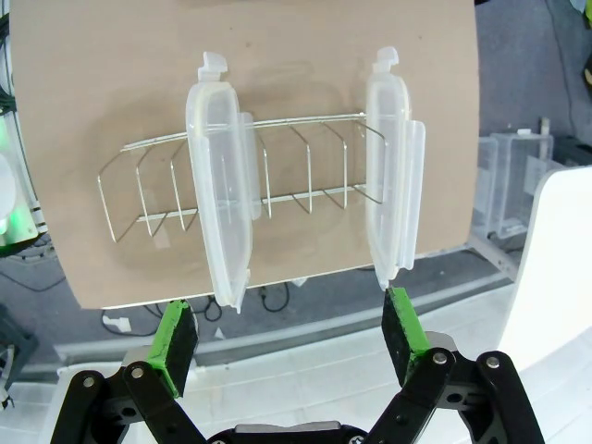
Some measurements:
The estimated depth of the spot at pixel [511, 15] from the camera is 1184 mm.
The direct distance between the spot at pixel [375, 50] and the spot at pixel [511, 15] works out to 1546 mm.
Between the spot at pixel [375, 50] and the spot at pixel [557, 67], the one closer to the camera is the spot at pixel [375, 50].
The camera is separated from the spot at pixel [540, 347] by 720 mm.
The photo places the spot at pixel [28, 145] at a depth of 307 mm.
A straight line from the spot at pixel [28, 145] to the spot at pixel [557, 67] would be 2246 mm long.
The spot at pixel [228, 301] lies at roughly 258 mm from the camera.
